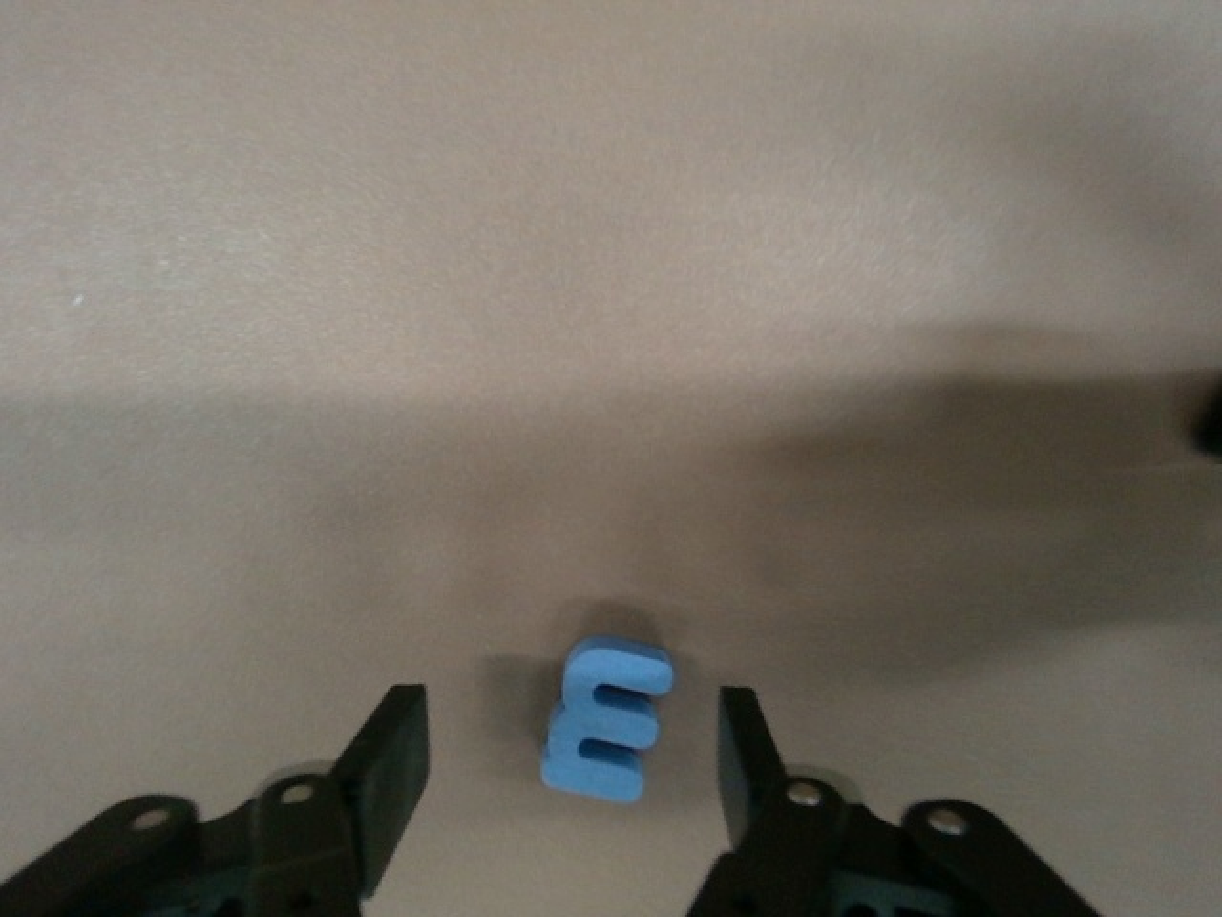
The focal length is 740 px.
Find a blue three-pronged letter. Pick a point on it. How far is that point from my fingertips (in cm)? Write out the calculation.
Where the fingertips would meet: at (570, 746), depth ≈ 16.4 cm
Blue three-pronged letter: at (606, 719), depth ≈ 16.6 cm
Ahead = object depth - fingertip depth = 16.6 - 16.4 = 0.2 cm
Right of the fingertips ≈ 0.8 cm
Down from the fingertips ≈ -0.6 cm
Total distance = √(ahead² + right² + down²) = √(0.2² + 0.8² + (-0.6)²) = 1.0 cm
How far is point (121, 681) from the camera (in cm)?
16.9
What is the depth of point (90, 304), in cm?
15.6
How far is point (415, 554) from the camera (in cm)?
16.7
